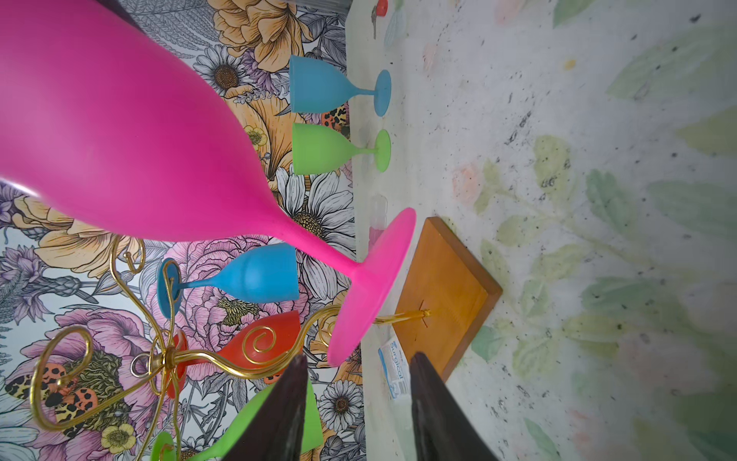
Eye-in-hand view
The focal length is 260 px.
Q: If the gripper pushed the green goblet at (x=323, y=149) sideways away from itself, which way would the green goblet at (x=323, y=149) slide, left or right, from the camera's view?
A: left
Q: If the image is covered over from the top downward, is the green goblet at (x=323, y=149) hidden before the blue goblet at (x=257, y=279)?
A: yes
